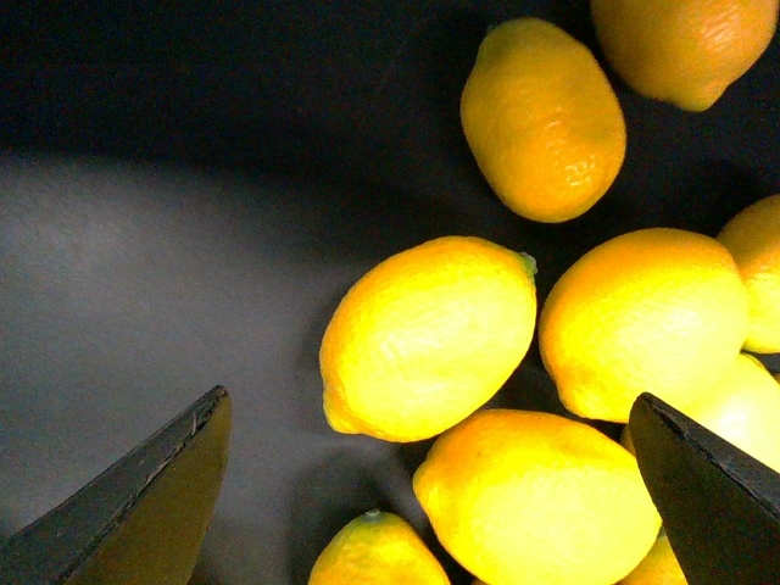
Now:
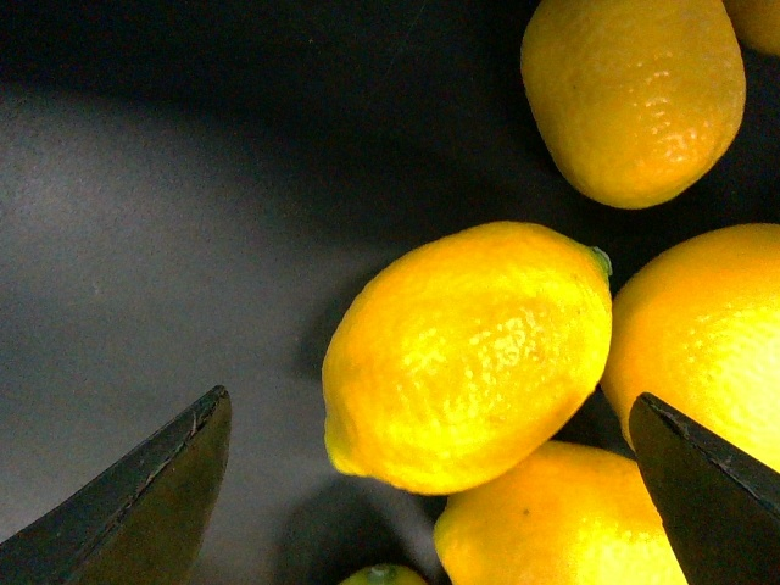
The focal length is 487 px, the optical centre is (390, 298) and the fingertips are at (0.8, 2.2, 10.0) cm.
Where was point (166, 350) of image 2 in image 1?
[197, 351]
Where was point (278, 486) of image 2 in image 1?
[290, 454]
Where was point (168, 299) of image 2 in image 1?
[197, 311]
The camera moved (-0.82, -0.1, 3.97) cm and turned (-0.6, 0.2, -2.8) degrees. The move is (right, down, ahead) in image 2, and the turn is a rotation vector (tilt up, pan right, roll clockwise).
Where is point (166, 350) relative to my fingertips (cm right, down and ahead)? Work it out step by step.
In image 1: (197, 351)
Lens distortion: small
With the camera's turn undone = (197, 351) rotated by (0.6, -0.2, 2.8) degrees = (193, 336)
Shift in x = 193 - 166 = 27 px
Pixels from centre = 193 - 390 = -197 px
Depth = (focal length × move right - pixels from centre × move ahead) / shift = (487 × (-0.82) - (-197) × 3.97) / 27 = (-399.34 - (-782.09)) / 27 = 382.75 / 27 = 14.2 cm
Right of the camera = (x - centre x) × depth / focal length = (166 - 390) × 14.2 / 487 = -6.5 cm
Down from the camera = (y - centre y) × depth / focal length = (350 - 298) × 14.2 / 487 = 1.5 cm
From the fingertips = (right, down, depth) - fingertips = (-6.5, 1.5, 14.2) - (0.8, 2.2, 10.0) = (-7.3, -0.7, 4.2) cm
Between the fingers? no
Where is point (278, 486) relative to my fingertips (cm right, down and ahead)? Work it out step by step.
In image 1: (290, 454)
Lens distortion: small
With the camera's turn undone = (290, 454) rotated by (0.6, -0.2, 2.8) degrees = (281, 443)
Shift in y = 443 - 486 = -43 px
Pixels from centre = 443 - 298 = 145 px
Depth = (focal length × move down - pixels from centre × move ahead) / shift = (487 × (-0.1) - 145 × 3.97) / (-43) = (-48.7 - 575.65) / (-43) = -624.35 / (-43) = 14.5 cm
Right of the camera = (x - centre x) × depth / focal length = (278 - 390) × 14.5 / 487 = -3.3 cm
Down from the camera = (y - centre y) × depth / focal length = (486 - 298) × 14.5 / 487 = 5.6 cm
From the fingertips = (right, down, depth) - fingertips = (-3.3, 5.6, 14.5) - (0.8, 2.2, 10.0) = (-4.1, 3.4, 4.5) cm
Between the fingers? no
